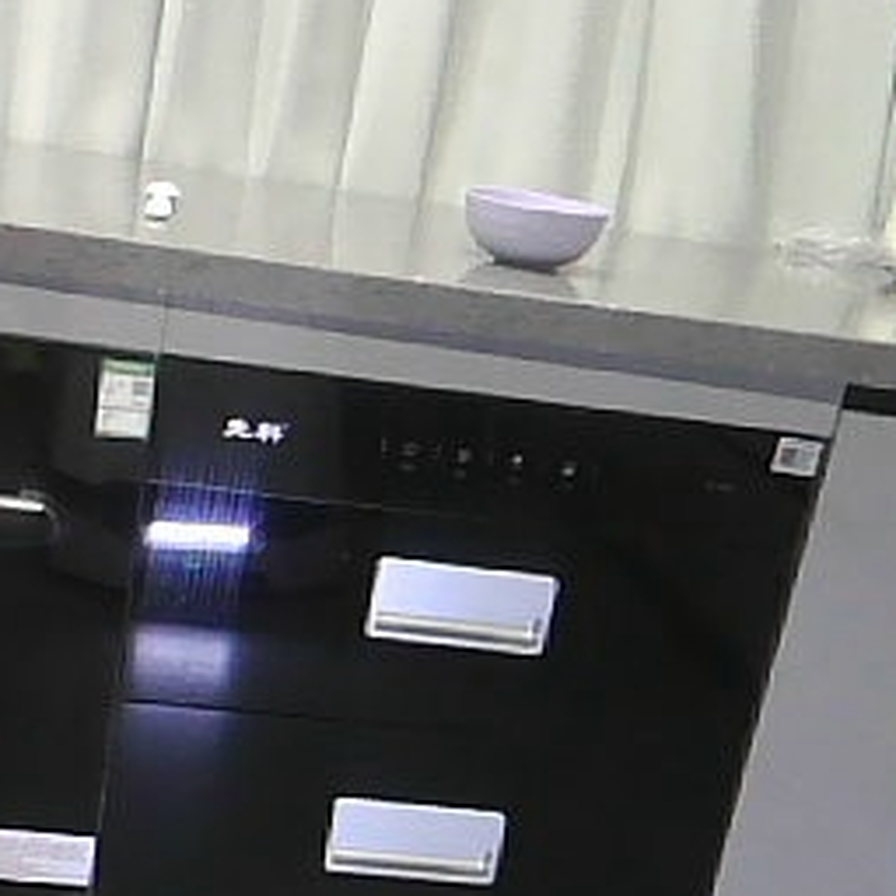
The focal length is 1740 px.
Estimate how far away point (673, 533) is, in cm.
152.6
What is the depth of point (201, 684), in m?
1.534
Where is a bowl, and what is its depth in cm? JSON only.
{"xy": [530, 232], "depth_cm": 153.3}
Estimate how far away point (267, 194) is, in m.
1.819
